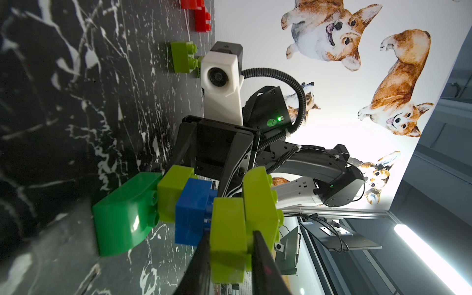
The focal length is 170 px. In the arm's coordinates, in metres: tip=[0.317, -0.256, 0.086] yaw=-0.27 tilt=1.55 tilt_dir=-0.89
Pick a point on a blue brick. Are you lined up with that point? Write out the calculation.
Blue brick: pixel (192, 209)
Spot straight below the gripper: (125, 234)
Gap right in the picture ≈ 0.015 m
Gap up in the picture ≈ -0.006 m, after correcting for the viewing angle (in raw pixels, the point is above the landing spot)
Picture right, in the arm's axes = (cos(yaw), sin(yaw)) = (cos(-0.27), sin(-0.27)) = (0.964, -0.267)
Picture up, in the arm's axes = (-sin(yaw), cos(yaw)) = (0.267, 0.964)
Move = gap right × picture right + gap up × picture up = 0.015 × (0.964, -0.267) + (-0.006) × (0.267, 0.964) = (0.013, -0.010) m
Target = tip + move = (0.317, -0.256) + (0.013, -0.010) = (0.330, -0.266) m
Length of the move = √(0.013² + (-0.010)²) = 0.016 m
Lined up (within 0.02 m)? 0.016 < 0.02, so yes
